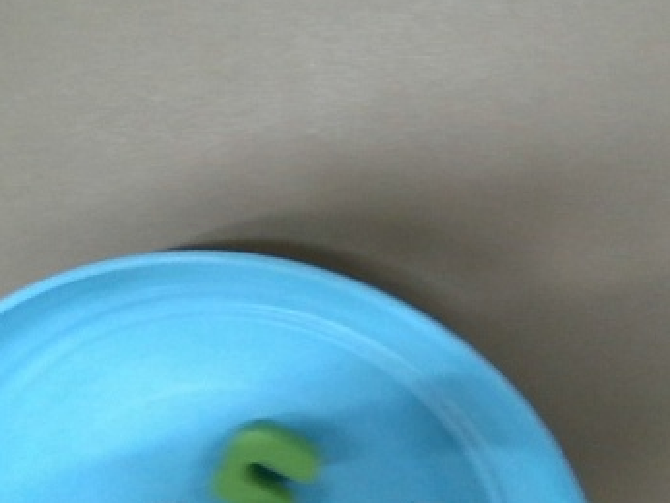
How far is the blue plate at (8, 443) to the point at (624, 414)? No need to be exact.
6 inches
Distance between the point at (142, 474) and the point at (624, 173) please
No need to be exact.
6 inches
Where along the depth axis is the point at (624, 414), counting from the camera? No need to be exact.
8 inches
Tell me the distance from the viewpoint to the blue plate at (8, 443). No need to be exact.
8 inches
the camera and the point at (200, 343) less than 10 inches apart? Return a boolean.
true
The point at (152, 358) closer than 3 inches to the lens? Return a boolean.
false
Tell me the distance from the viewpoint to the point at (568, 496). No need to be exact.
7 inches
